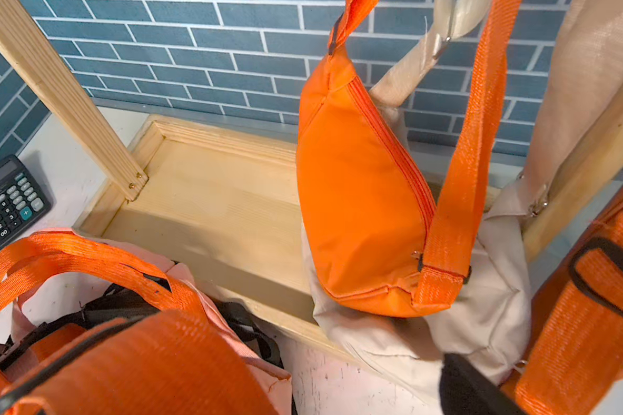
> A card covers exactly one half of the image, right or left. Which half must it be if the black buckle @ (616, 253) is hidden?
right
> Starting at the middle of the photo, does the path to the black buckle head towards or away from the right border?
towards
